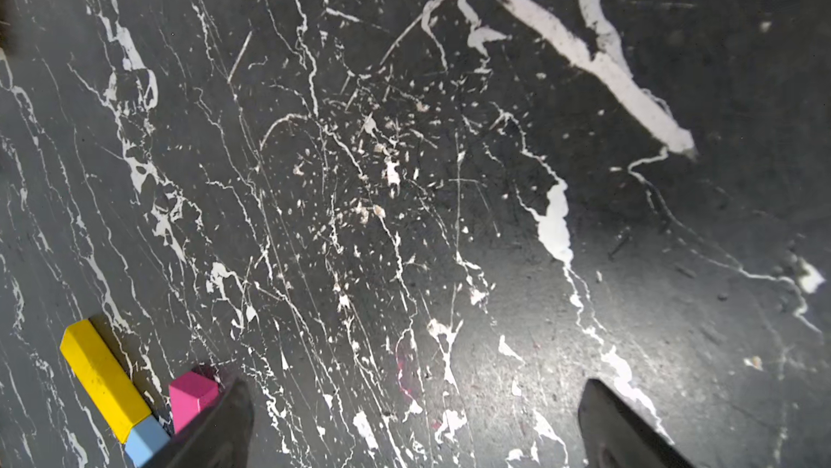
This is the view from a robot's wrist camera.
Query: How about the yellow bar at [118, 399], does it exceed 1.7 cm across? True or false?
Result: true
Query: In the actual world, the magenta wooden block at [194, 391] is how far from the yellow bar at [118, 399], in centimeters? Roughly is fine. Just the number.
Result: 9
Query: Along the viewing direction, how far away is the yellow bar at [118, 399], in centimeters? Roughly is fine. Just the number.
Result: 27
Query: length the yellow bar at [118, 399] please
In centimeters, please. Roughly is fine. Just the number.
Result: 9
